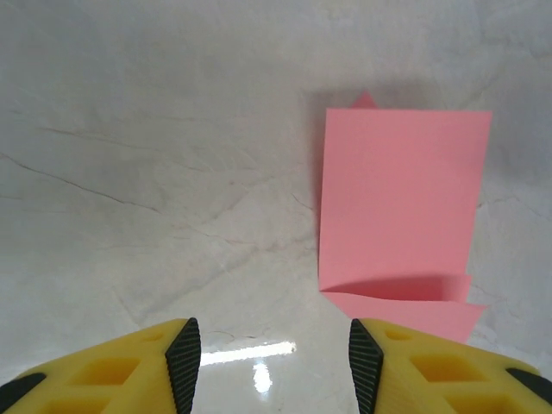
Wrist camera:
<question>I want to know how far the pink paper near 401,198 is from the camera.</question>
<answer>Around 20.6 cm.</answer>
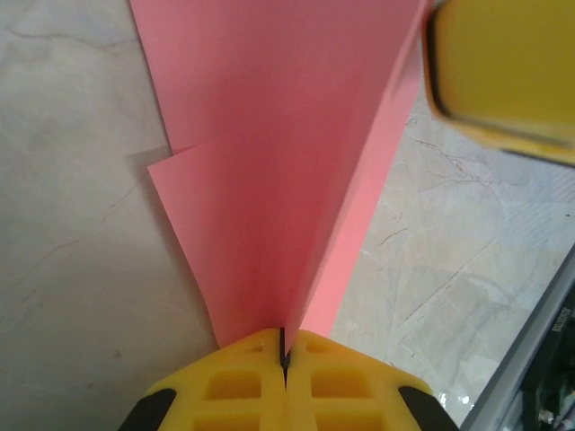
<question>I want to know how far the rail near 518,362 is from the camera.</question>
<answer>Around 26.6 cm.</answer>
